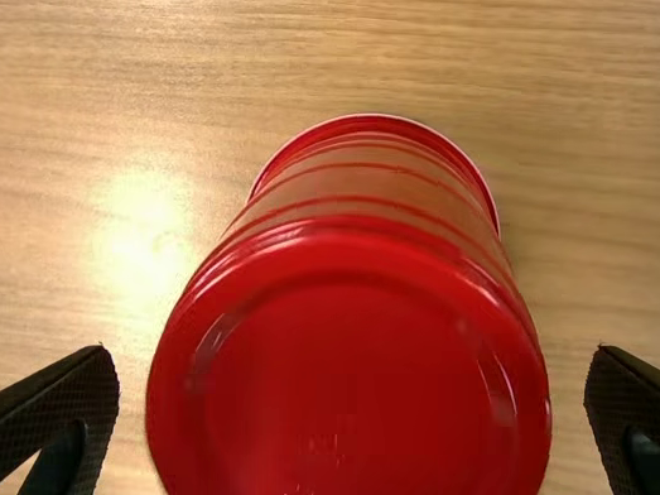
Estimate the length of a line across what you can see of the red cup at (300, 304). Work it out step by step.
Physical span ≈ 5.4 cm
Endpoints: (177, 304), (524, 304)
Span in the image = 524 - 177 = 347 px
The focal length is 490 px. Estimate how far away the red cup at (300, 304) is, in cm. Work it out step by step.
Depth = focal length × physical span / span in the image = 490 × 5.4 / 347 = 7.6 cm
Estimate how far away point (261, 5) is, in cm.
17.5
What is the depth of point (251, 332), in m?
0.076
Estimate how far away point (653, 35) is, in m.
0.167
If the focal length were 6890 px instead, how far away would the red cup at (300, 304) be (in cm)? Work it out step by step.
Depth = focal length × physical span / span in the image = 6890 × 5.4 / 347 = 107.2 cm
